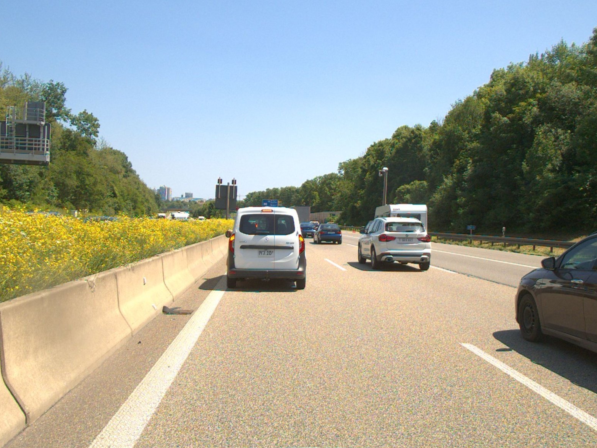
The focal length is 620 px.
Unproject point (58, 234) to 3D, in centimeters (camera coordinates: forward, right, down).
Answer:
(681, -268, 11)

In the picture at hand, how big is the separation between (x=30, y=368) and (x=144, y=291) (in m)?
4.65

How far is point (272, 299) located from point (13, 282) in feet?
24.1

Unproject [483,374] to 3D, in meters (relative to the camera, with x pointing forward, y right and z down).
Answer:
(6.31, 1.88, 1.46)

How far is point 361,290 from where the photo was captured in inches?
543

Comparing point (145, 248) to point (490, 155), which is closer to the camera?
point (145, 248)

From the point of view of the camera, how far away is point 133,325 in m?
7.98

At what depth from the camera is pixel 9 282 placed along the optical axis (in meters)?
4.86

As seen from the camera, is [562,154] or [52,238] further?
[562,154]

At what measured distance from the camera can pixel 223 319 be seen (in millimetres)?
9412

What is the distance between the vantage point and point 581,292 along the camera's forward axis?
274 inches

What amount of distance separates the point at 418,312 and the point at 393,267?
420 inches

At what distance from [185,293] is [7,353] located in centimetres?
819

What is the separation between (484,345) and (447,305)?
3775 mm

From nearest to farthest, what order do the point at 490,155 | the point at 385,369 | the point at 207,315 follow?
1. the point at 385,369
2. the point at 207,315
3. the point at 490,155

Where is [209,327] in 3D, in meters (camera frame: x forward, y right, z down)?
(8.75, -1.27, 1.40)

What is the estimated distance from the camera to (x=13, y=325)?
448cm

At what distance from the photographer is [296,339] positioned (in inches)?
316

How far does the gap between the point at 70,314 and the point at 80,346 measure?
0.33m

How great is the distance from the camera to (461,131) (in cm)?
7712

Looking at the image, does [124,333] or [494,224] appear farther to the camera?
[494,224]

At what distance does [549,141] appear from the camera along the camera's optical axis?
163ft

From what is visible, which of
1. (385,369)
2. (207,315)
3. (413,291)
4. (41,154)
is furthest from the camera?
(41,154)
